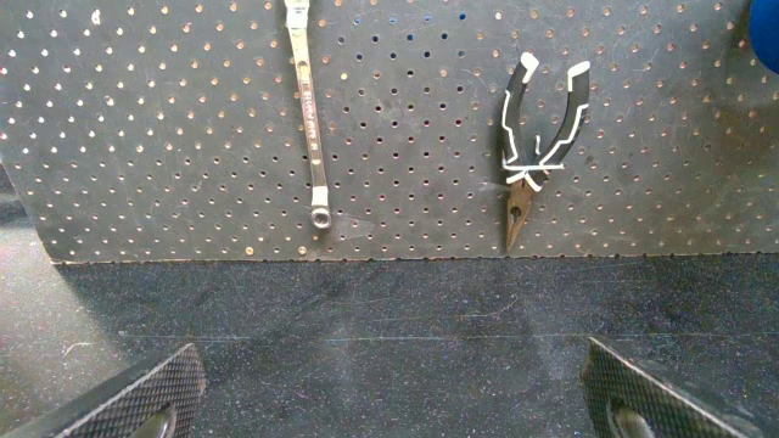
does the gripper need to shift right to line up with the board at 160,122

no

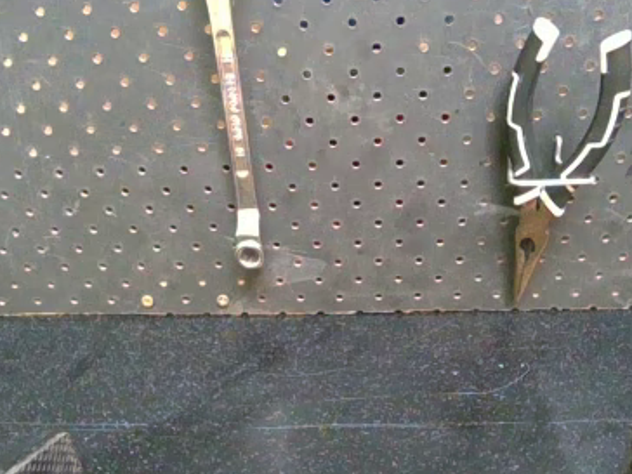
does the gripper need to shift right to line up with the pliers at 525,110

yes

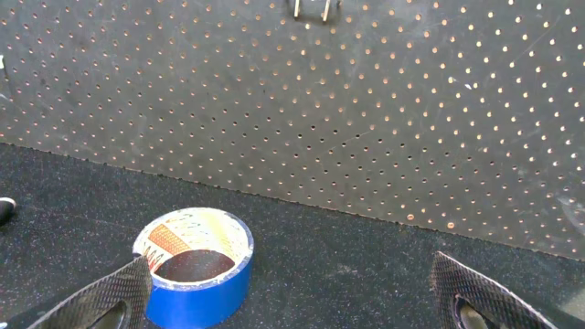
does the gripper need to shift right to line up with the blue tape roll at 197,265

no

